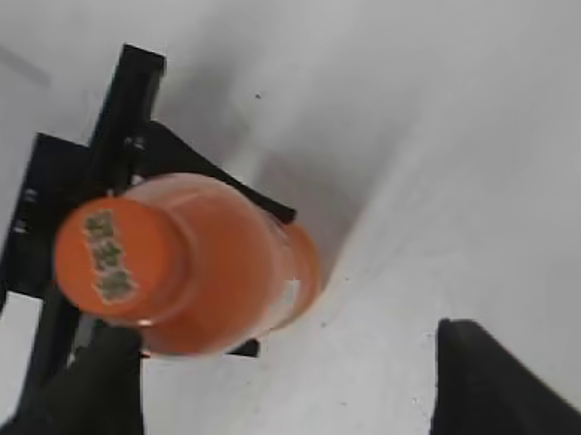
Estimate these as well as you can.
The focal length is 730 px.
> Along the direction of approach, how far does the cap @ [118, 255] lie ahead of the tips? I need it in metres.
0.060 metres.
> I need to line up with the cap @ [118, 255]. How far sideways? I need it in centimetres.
Left by 4.0 centimetres.
